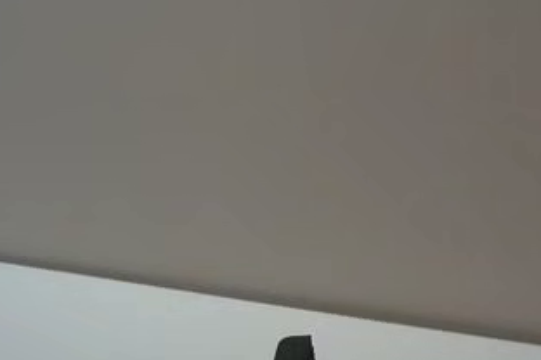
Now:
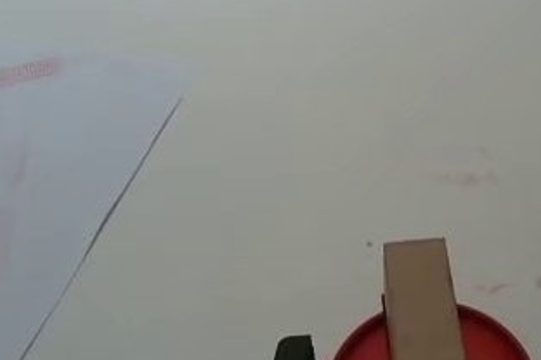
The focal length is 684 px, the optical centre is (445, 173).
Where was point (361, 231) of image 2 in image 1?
out of view
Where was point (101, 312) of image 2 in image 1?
out of view
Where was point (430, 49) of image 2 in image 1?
out of view
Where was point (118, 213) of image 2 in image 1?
out of view
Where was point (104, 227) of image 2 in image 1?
out of view
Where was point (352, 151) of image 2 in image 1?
out of view
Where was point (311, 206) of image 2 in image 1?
out of view
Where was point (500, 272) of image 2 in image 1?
out of view
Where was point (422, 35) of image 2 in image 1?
out of view
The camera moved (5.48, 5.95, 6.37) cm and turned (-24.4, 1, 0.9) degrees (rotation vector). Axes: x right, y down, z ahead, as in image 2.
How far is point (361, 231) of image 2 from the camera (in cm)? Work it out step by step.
Match in image 1: out of view, so can't triangulate
Depth ≈ 25.8 cm
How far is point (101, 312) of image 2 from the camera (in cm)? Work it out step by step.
Match in image 1: out of view, so can't triangulate
Depth ≈ 23.2 cm
